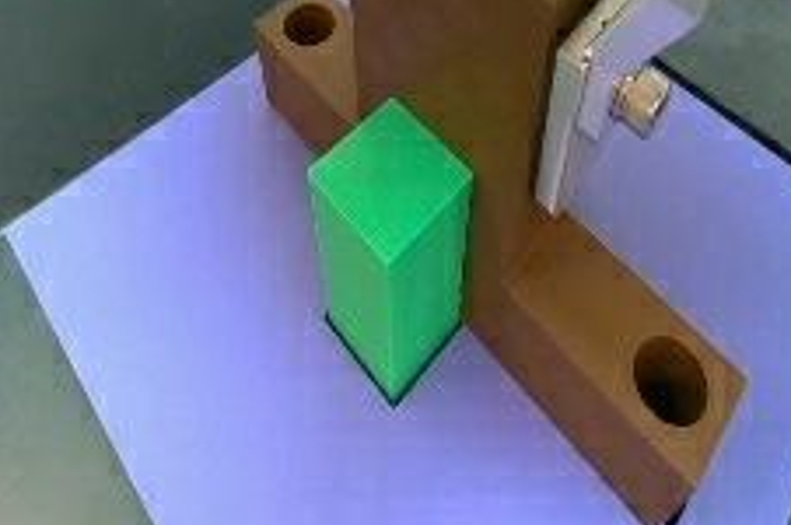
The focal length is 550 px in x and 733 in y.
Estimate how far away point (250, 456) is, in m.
0.152
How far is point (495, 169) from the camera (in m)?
0.130
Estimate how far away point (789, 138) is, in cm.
29.0
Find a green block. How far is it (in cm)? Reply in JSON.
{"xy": [390, 239], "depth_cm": 12.7}
